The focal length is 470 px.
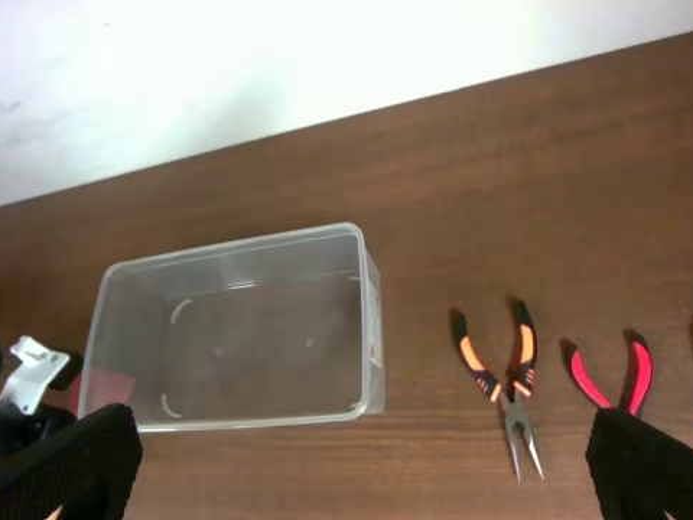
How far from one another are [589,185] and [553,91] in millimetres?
134

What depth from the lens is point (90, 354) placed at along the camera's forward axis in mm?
504

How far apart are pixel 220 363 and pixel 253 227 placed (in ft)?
0.59

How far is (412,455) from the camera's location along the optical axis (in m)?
0.46

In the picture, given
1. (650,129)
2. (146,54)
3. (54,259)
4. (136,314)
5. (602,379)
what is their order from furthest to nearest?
(54,259)
(136,314)
(146,54)
(650,129)
(602,379)

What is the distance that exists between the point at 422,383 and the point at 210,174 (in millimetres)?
430

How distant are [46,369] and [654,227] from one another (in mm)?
652

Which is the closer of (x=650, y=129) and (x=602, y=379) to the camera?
(x=602, y=379)

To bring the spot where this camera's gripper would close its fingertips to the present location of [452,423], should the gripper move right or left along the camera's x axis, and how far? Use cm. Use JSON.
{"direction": "right", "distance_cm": 10.1}

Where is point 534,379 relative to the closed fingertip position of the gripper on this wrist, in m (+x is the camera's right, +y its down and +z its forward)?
(0.179, 0.080, 0.349)

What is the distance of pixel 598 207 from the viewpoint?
48.2 centimetres

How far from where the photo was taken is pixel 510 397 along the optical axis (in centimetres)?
44.4

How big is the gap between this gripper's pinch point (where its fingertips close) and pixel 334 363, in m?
0.43

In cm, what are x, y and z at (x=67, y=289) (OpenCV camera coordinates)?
(-41.2, 4.4, 70.3)

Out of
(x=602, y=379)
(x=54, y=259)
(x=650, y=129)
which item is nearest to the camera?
(x=602, y=379)

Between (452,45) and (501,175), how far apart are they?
161mm

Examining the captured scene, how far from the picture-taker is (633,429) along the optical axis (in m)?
0.08

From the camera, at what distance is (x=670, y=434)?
39.2cm

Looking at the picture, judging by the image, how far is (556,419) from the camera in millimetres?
425

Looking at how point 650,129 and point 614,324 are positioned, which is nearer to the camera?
point 614,324

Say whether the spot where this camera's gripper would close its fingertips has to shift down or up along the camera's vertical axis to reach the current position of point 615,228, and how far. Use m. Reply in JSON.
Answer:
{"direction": "up", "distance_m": 0.066}

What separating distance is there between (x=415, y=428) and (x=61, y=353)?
1.331ft

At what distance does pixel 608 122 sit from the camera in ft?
1.68

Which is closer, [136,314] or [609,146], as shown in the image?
[609,146]

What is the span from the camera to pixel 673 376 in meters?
0.41

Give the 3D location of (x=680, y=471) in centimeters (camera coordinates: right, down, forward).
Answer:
(5.0, 3.1, 6.7)

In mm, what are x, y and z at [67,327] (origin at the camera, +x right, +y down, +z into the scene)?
(-396, 95, 675)
